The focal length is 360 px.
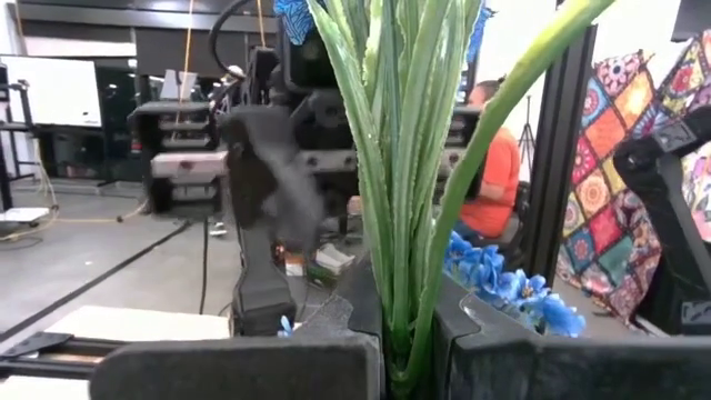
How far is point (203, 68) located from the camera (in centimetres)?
451.9

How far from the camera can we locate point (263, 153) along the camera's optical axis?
6.56 inches

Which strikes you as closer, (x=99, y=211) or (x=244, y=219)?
(x=244, y=219)

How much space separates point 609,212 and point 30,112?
16.308 feet

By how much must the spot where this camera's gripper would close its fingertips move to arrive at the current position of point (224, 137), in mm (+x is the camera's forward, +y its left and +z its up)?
(61, 74, 51)

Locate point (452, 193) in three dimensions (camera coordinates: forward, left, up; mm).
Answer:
(77, -20, 2)

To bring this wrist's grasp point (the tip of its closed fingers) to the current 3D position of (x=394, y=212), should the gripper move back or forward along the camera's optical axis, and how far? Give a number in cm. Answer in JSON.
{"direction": "back", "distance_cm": 2.5}

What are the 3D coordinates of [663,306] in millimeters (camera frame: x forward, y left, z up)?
(2201, -1883, -635)

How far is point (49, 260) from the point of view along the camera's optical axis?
2.759m

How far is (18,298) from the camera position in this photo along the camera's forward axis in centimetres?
221.9

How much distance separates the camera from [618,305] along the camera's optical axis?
247.6 cm

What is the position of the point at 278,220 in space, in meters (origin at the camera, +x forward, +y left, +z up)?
(0.172, 0.039, -0.008)

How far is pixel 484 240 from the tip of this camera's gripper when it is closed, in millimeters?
1951

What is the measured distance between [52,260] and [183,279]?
3.634ft

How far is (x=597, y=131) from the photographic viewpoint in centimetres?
285.7

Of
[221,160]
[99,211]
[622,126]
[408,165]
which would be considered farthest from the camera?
[99,211]

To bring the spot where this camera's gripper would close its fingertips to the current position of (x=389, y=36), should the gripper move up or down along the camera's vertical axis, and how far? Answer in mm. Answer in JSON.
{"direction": "up", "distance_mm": 58}

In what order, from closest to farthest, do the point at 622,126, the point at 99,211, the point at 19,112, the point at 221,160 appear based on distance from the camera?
the point at 221,160, the point at 622,126, the point at 19,112, the point at 99,211

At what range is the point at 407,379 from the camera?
0.248 ft

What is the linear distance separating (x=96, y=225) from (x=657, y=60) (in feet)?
16.086

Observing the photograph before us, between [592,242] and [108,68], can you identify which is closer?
[592,242]

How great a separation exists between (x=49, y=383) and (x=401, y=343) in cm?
64.2

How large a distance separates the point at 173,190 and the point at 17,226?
4.125m

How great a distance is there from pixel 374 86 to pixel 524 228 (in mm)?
411

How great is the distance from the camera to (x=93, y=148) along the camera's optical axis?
4.577 metres

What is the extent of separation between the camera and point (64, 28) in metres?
4.339

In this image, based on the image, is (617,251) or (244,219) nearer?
(244,219)
